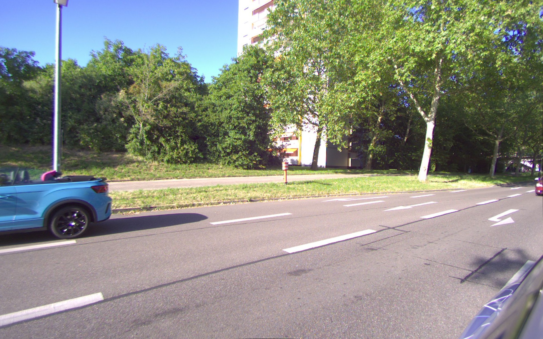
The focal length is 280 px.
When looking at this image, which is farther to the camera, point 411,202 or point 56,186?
point 411,202

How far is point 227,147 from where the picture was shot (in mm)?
21674

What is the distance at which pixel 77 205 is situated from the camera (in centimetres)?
584

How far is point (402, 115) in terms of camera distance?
41.2m

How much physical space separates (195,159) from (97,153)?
6.24 metres

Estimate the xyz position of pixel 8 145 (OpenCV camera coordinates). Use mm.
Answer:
(-15257, -1169, 16506)

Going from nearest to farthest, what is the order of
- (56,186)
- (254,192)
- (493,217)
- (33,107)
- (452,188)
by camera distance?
(56,186), (493,217), (254,192), (33,107), (452,188)

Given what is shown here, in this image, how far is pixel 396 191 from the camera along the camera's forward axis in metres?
16.9

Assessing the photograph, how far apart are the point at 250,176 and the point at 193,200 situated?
890 cm

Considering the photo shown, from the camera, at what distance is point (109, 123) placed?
750 inches

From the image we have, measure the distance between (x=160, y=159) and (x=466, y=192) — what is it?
64.5 feet

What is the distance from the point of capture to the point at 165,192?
37.5ft

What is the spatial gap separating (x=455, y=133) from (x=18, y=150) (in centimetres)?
5149

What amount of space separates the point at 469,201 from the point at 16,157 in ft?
76.8

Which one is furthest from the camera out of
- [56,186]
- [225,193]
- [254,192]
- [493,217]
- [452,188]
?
[452,188]

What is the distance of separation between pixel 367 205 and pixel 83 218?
9551 mm

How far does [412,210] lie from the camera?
10.3 metres

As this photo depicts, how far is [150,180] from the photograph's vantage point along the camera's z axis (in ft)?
51.1

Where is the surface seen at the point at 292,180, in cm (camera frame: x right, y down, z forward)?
(151, 81, 1711)

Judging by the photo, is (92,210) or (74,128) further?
(74,128)

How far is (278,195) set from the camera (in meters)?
12.8

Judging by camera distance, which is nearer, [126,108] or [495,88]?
[126,108]

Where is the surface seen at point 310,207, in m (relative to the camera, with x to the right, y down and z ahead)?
(1.56, 1.45, 10.37)
